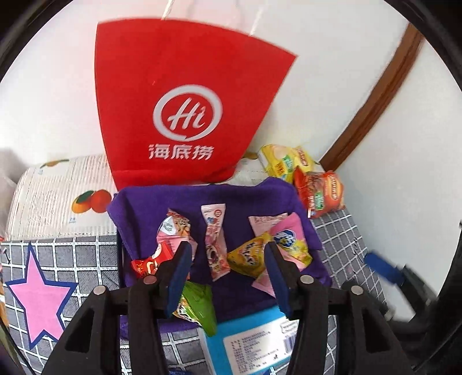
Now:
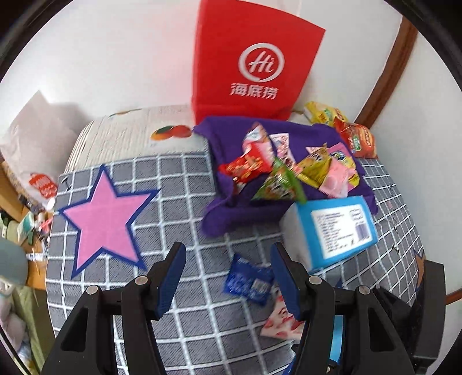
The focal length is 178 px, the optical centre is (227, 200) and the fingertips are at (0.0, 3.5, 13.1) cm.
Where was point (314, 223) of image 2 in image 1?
[225, 350]
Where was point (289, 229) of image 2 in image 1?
[202, 343]
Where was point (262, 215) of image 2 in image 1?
[175, 326]
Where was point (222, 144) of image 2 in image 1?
[136, 231]
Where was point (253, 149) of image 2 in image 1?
[164, 250]
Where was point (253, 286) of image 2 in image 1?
out of view
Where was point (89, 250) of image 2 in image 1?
[35, 329]
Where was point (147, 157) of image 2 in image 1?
[64, 240]
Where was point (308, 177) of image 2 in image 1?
[241, 269]
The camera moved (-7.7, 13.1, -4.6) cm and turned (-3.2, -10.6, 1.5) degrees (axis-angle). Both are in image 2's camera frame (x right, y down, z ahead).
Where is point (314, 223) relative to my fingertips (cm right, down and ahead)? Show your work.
In image 1: (225, 350)
Lens distortion: too large to triangulate
Depth ≈ 19.9 cm
Right of the camera ≈ 10.7 cm
Down from the camera ≈ 2.8 cm
From the fingertips = (right, down, depth) - fingertips = (10.7, 2.8, 19.9) - (0.0, 3.5, 13.1) = (10.7, -0.7, 6.8) cm
If I closed now, would that point be between the fingertips? no
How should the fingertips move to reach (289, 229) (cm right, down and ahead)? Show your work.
In image 1: (202, 343)
Lens distortion: too large to triangulate
Depth ≈ 22.6 cm
Right of the camera ≈ 8.2 cm
Down from the camera ≈ 3.9 cm
From the fingertips = (right, down, depth) - fingertips = (8.2, 3.9, 22.6) - (0.0, 3.5, 13.1) = (8.2, 0.4, 9.5) cm
If I closed now, would that point be between the fingertips? no
